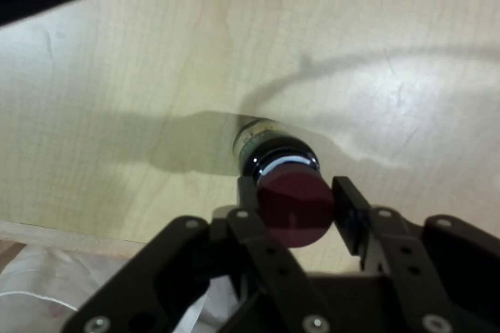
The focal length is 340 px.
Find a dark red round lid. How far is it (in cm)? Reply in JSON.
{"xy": [296, 201], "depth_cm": 16.5}
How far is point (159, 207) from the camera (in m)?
0.27
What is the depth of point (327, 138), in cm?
26.2
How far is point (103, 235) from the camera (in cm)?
27.0
